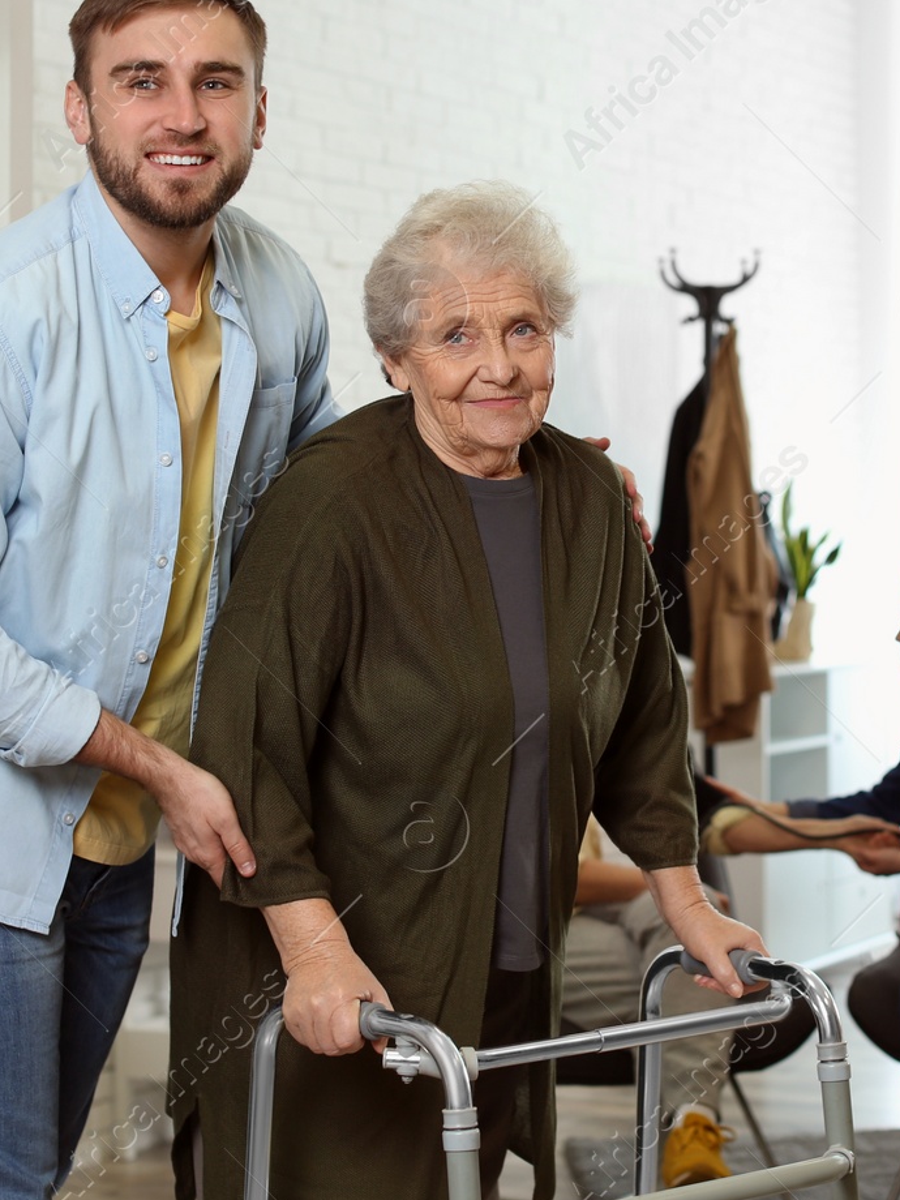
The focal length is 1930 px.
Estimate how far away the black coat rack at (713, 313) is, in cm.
546.9
